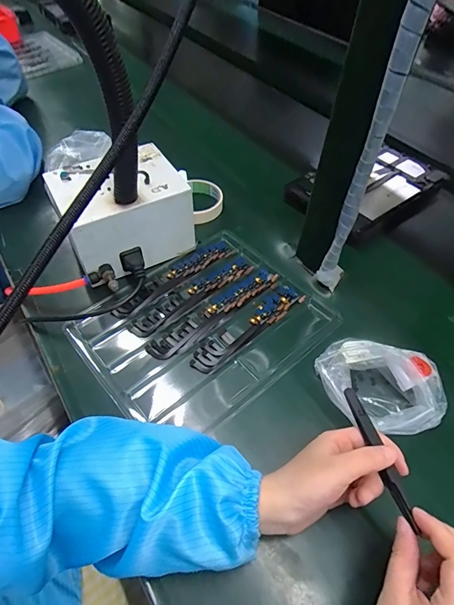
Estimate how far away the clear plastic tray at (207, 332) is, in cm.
46.7
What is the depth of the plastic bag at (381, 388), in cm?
38.8
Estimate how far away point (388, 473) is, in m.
0.297
